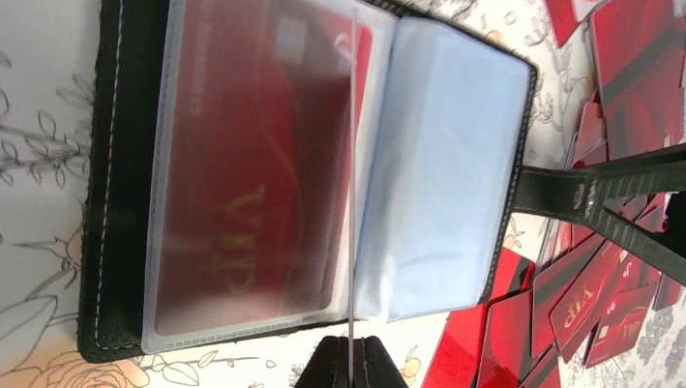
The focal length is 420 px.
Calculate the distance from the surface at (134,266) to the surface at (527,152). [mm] 165 mm
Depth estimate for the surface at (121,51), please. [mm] 90 mm
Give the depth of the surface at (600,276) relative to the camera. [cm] 25.7 cm
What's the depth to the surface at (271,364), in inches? 5.1 in
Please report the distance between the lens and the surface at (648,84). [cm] 24.2 cm
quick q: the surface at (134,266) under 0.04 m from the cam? no
